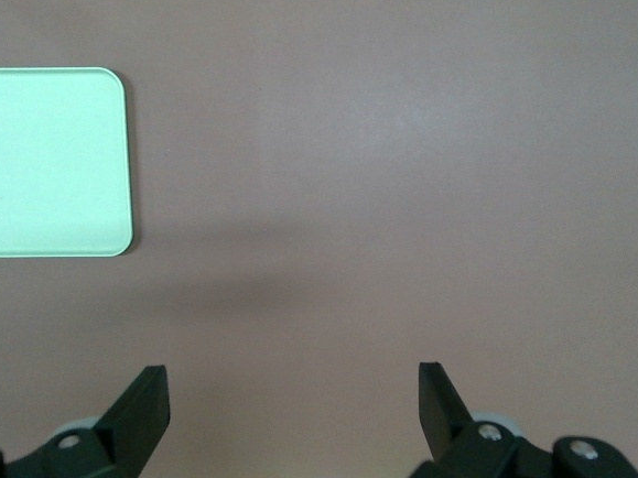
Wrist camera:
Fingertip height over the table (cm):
45.3
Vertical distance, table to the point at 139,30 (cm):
0.0
